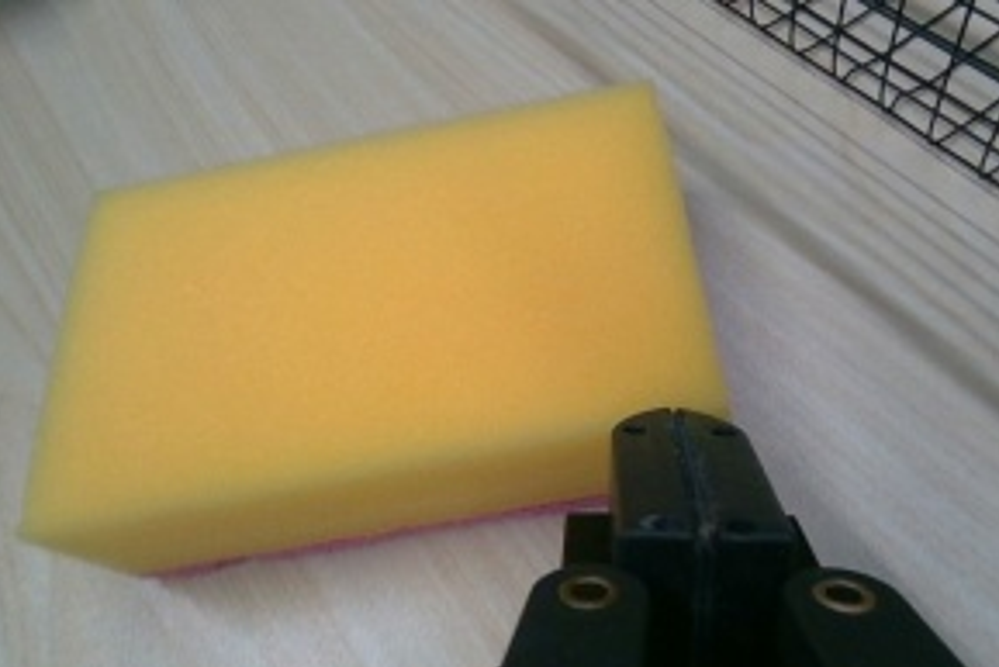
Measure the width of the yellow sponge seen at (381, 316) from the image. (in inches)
2.8 inches
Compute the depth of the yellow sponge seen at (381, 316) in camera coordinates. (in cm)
12.3 centimeters
